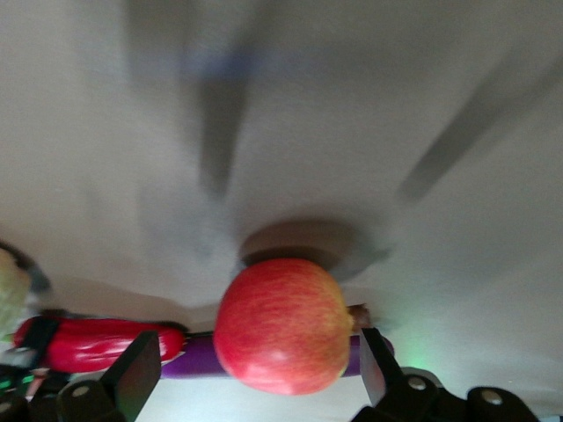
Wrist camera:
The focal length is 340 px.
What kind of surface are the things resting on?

A plain pale surface

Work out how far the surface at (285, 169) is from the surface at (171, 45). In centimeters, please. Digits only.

6.5

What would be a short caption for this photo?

Gripper reaching toward colorful produce

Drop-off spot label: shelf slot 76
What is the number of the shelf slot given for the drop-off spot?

The drop-off spot is shelf slot 76.

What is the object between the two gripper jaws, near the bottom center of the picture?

It is a round, red fruit with yellowish speckles.

